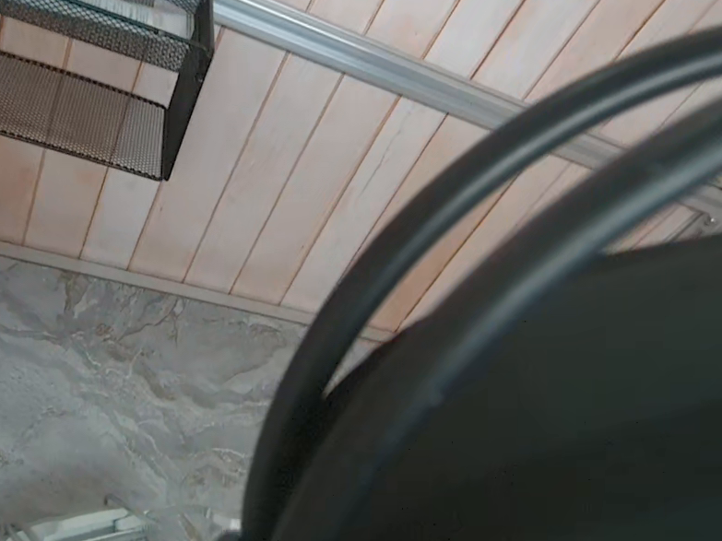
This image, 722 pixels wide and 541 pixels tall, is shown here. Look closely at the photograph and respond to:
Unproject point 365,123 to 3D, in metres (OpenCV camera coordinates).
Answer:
(0.000, -0.162, 0.724)

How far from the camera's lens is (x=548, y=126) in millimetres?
72

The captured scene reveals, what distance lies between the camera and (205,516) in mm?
641

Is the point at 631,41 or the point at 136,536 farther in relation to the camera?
the point at 631,41

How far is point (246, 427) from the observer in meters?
0.729

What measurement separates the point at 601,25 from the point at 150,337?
607 mm

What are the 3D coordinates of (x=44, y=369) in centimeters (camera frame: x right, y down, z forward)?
(-34.4, 10.0, 63.6)

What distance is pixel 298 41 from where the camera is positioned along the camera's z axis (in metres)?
0.585

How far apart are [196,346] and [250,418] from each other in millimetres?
104

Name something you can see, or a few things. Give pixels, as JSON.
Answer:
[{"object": "dark headband", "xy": [641, 454]}]

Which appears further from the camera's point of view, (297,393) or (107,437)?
(107,437)

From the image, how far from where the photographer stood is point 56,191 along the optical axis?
691 mm

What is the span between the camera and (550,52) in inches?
28.03

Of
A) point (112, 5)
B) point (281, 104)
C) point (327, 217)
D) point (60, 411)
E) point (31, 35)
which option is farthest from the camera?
point (327, 217)

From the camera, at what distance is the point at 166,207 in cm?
74.2

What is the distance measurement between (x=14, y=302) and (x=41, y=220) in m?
0.107

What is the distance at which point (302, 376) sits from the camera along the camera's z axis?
8.0 centimetres

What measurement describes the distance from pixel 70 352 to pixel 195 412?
0.154m
